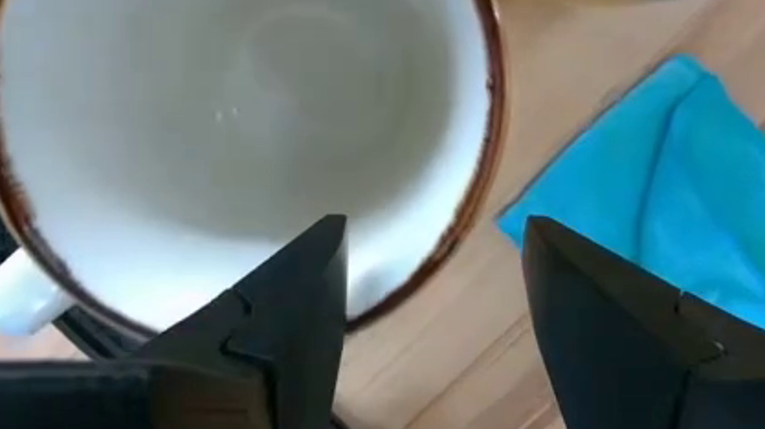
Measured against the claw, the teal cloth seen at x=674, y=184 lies right.
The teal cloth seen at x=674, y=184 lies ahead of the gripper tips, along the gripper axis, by 243mm.
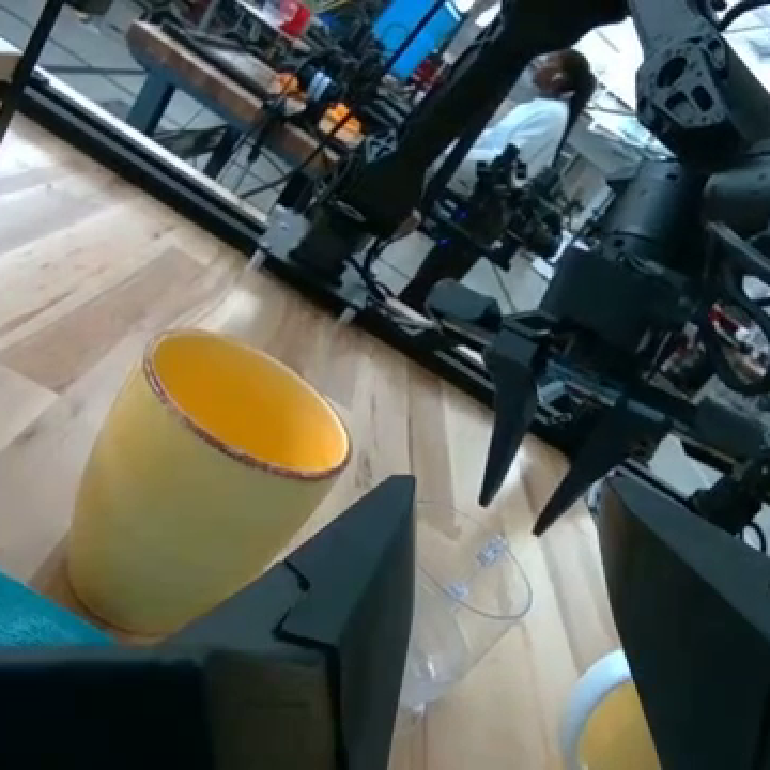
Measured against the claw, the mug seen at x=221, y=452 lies left.
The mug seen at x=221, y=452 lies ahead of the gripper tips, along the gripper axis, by 116mm.
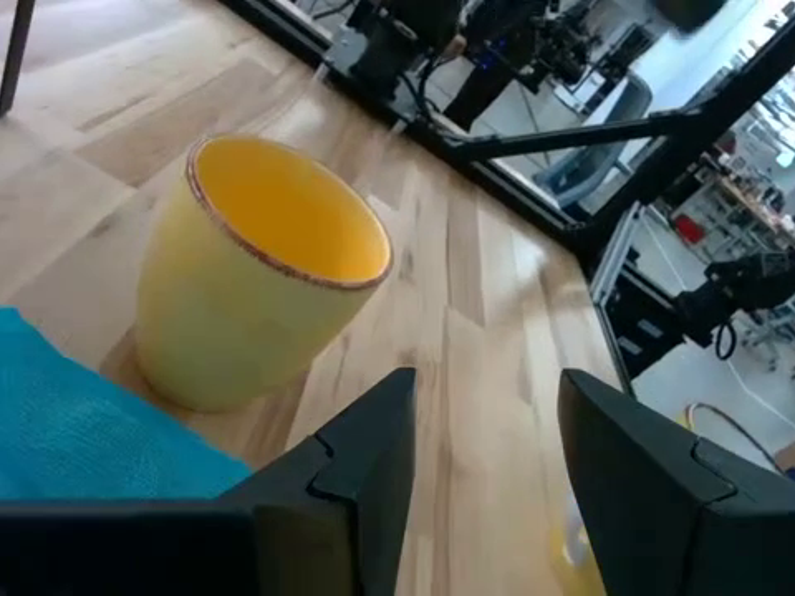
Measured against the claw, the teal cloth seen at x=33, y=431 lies left.
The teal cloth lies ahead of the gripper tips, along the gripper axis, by 63mm.
